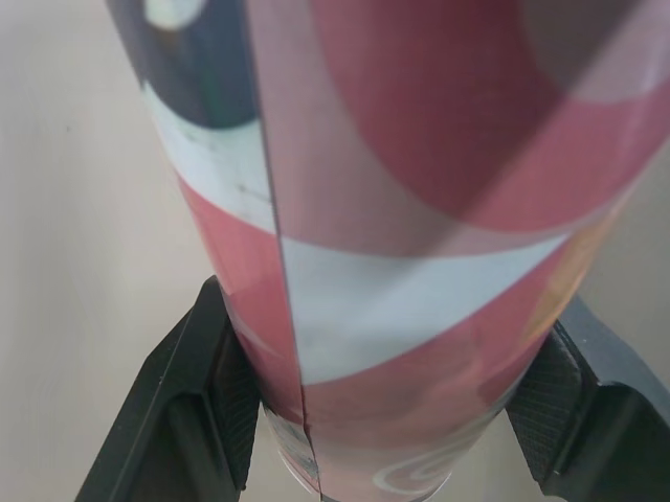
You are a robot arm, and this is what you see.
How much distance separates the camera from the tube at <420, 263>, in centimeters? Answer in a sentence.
It's 5.2 cm away.
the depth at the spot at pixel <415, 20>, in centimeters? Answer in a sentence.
That's 3.6 cm.
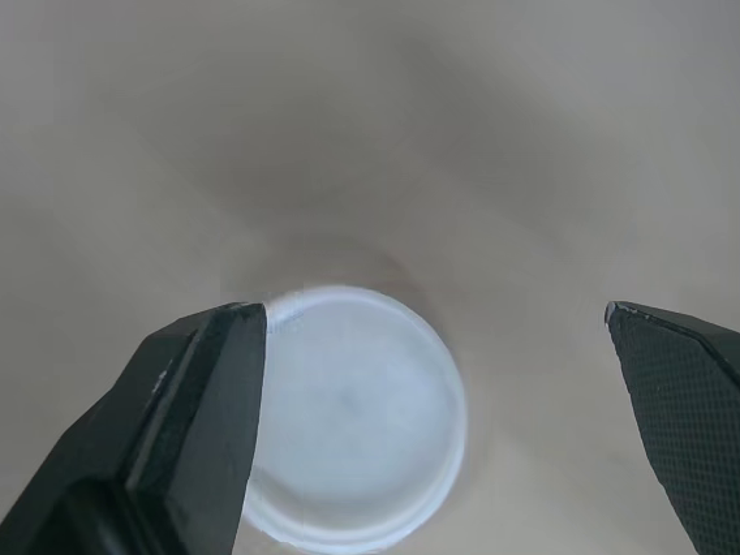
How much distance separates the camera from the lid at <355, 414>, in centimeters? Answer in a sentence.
It's 14.0 cm away.
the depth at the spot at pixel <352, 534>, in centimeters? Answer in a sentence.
That's 13.4 cm.
